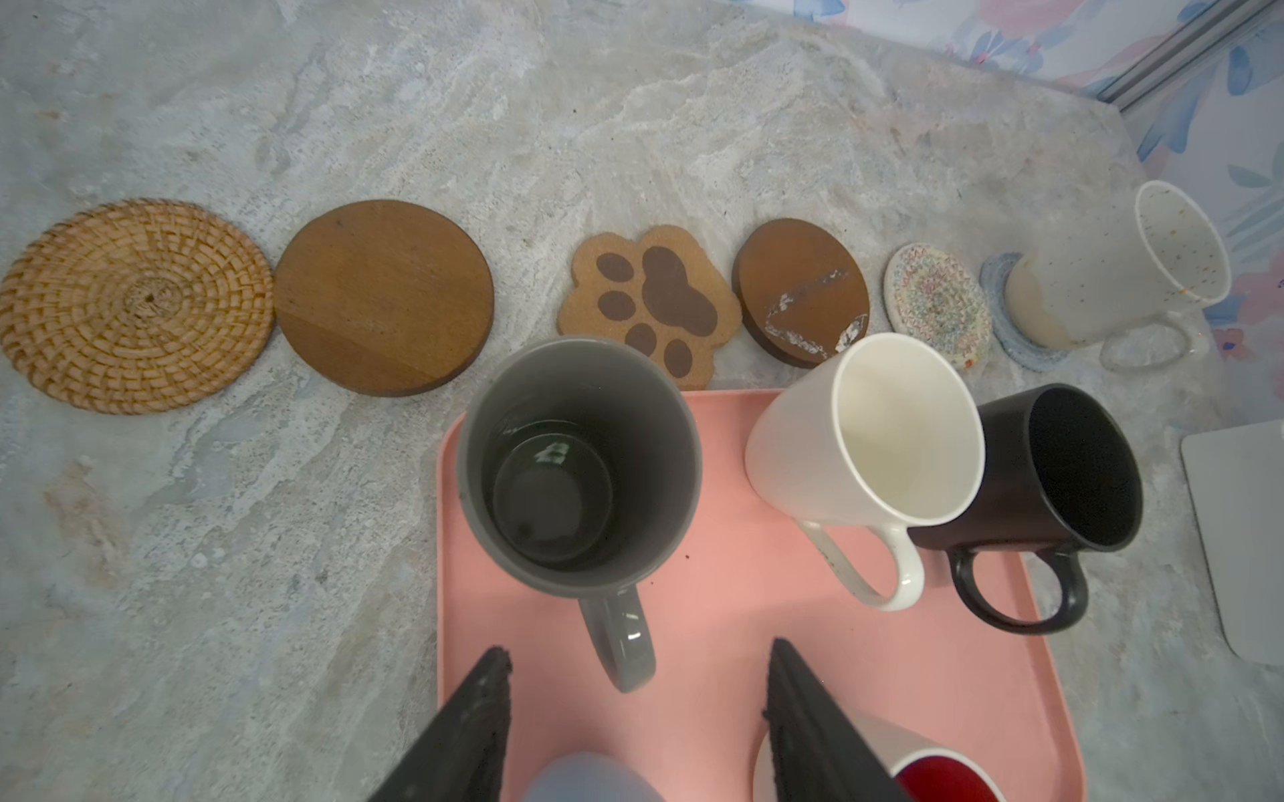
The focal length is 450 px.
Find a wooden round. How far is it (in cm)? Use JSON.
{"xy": [385, 291], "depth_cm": 24.3}
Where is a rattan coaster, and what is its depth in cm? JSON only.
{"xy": [136, 296], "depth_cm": 21.7}
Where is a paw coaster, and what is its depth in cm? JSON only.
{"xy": [653, 299], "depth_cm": 29.1}
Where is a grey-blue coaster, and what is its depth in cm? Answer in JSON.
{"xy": [1036, 357], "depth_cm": 37.2}
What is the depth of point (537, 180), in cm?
29.6
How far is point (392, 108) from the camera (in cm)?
28.3
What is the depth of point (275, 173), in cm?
25.4
